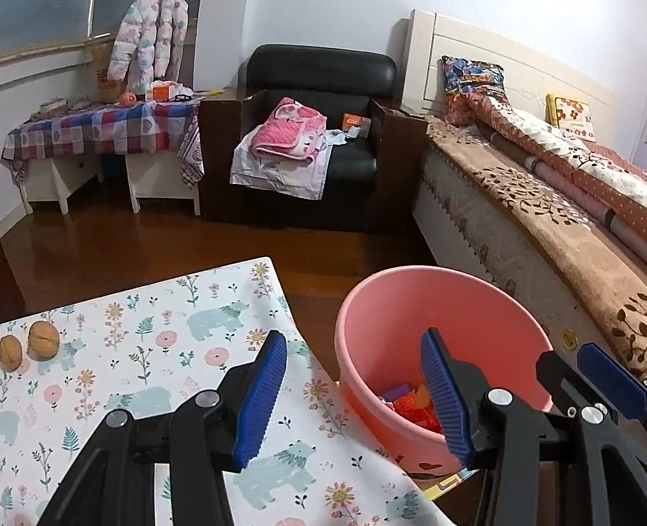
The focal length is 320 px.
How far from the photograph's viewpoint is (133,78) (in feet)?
3.908

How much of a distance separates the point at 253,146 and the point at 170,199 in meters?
0.659

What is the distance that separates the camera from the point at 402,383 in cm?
44.7

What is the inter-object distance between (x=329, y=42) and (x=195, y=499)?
6.471 feet

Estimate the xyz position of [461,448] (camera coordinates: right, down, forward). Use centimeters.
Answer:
(3.3, 4.7, 6.6)

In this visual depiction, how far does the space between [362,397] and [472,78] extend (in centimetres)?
176.4

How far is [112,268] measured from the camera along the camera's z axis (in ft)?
3.644

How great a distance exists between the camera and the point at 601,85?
138.7 centimetres

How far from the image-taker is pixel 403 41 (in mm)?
1513

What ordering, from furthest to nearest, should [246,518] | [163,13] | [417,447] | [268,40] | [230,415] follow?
[268,40] > [163,13] > [417,447] > [246,518] > [230,415]

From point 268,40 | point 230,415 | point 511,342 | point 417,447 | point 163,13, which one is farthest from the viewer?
point 268,40

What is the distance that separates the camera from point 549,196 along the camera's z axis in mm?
701

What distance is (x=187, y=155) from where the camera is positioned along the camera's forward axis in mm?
1191

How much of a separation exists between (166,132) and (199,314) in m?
1.178

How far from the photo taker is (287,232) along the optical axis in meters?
1.390

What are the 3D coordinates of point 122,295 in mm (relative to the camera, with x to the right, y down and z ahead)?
(-226, 37, 310)

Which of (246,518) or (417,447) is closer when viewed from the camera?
(246,518)

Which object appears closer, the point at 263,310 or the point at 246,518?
the point at 246,518

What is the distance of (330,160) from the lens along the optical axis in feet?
3.976

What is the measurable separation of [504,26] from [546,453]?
7.303 ft

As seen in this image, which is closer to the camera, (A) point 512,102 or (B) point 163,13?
(B) point 163,13

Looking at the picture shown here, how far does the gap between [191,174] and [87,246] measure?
0.611m

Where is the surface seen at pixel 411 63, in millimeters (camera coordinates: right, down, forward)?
(456, -1087, 1477)
